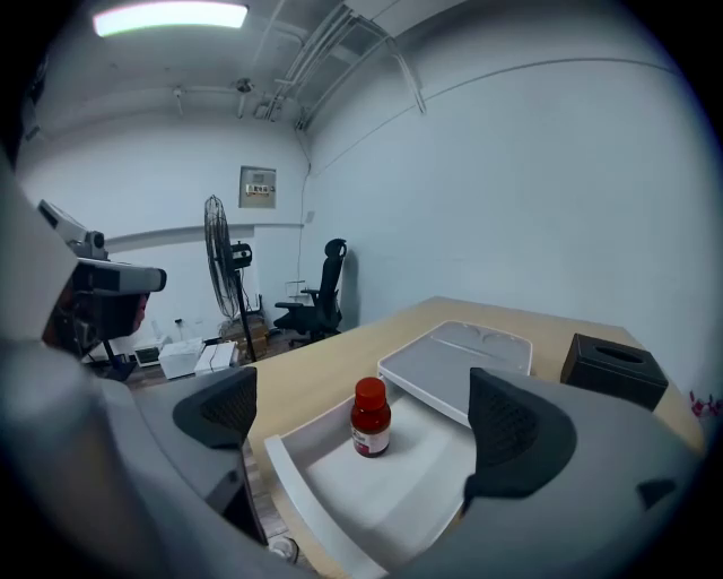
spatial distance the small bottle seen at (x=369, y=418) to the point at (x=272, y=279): 2.2 metres.
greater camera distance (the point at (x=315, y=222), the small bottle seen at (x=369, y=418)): The point at (x=315, y=222).
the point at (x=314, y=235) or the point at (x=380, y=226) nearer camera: The point at (x=380, y=226).
